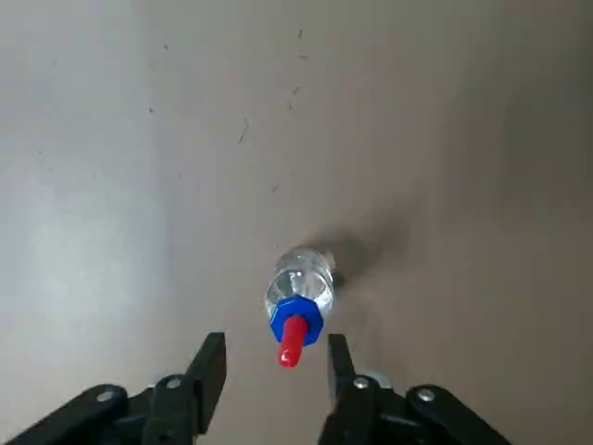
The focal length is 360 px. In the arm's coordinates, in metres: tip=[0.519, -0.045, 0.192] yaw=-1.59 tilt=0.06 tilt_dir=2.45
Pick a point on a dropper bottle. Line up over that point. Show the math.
Dropper bottle: at (298, 297)
Where the gripper would land: (296, 250)
Gap right in the picture ≈ 0.005 m
Gap up in the picture ≈ -0.011 m
Picture right, in the arm's axes = (cos(yaw), sin(yaw)) = (cos(-1.59), sin(-1.59)) = (-0.019, -1.000)
Picture up, in the arm's axes = (-sin(yaw), cos(yaw)) = (1.000, -0.019)
Move = gap right * picture right + gap up * picture up = 0.005 * (-0.019, -1.000) + (-0.011) * (1.000, -0.019) = (-0.011, -0.005) m
New position = tip + move = (0.519, -0.045) + (-0.011, -0.005) = (0.508, -0.050) m
Length of the move = sqrt((-0.011)^2 + (-0.005)^2) = 0.012 m
Already lined up (within 0.02 m)? 0.012 < 0.02, so yes
